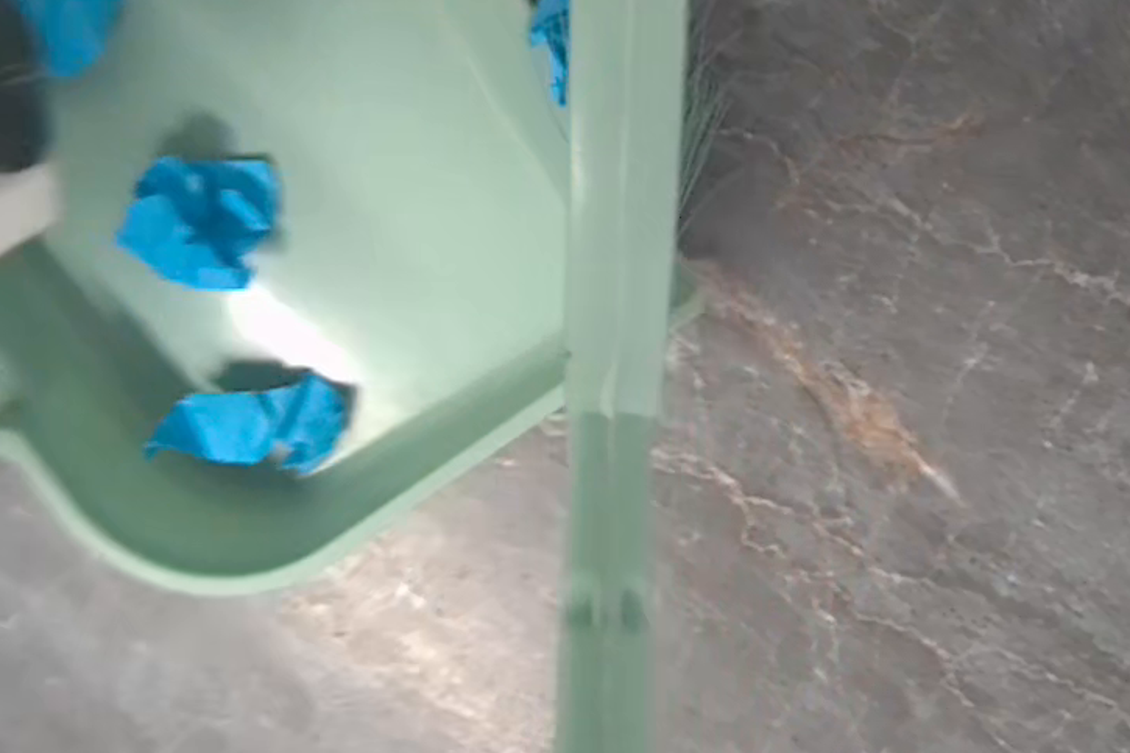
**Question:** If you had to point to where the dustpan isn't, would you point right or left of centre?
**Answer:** right

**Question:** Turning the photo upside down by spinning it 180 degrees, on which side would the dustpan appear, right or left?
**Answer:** right

